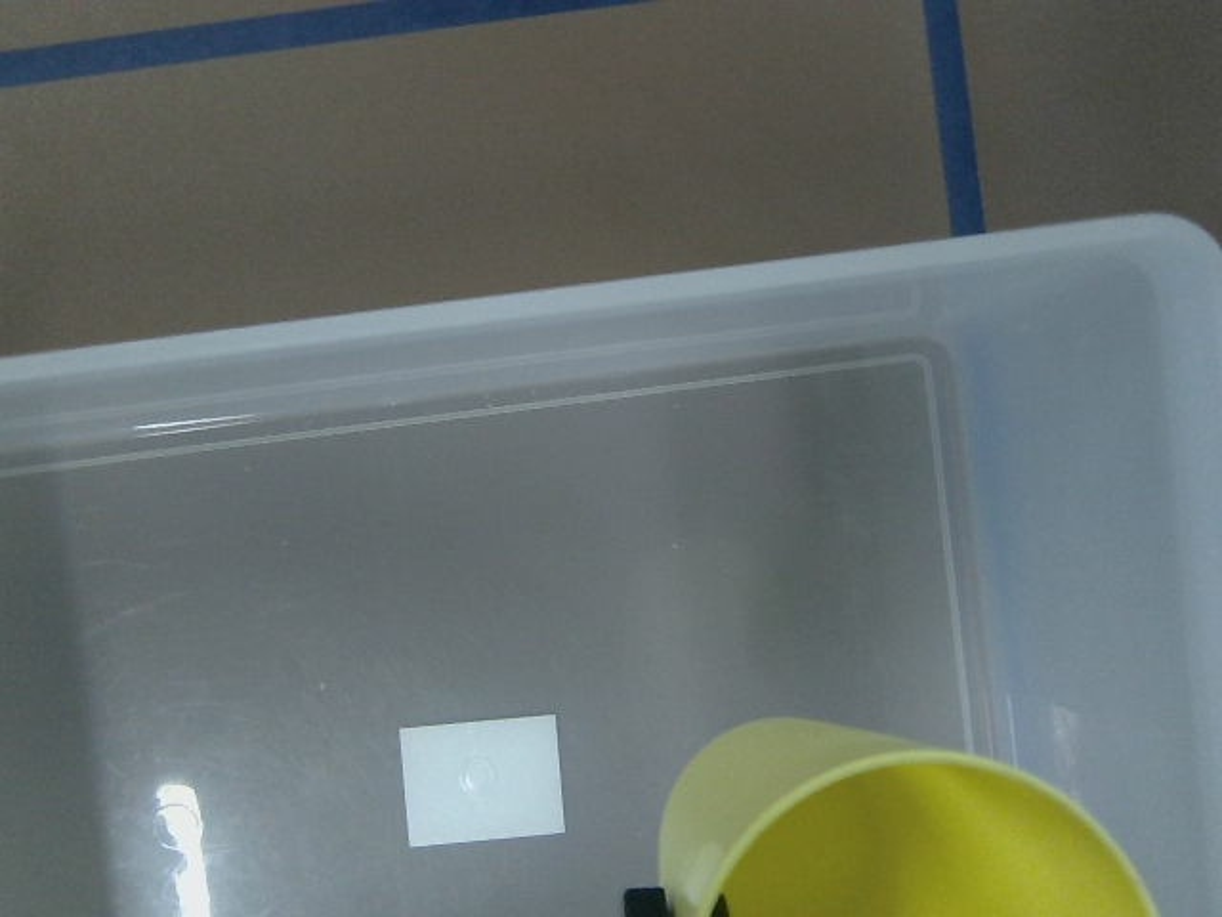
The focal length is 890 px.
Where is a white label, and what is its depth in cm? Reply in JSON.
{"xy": [482, 780], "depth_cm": 25.8}
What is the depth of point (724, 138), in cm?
25.5
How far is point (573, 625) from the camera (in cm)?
25.7
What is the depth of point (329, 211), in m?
0.252
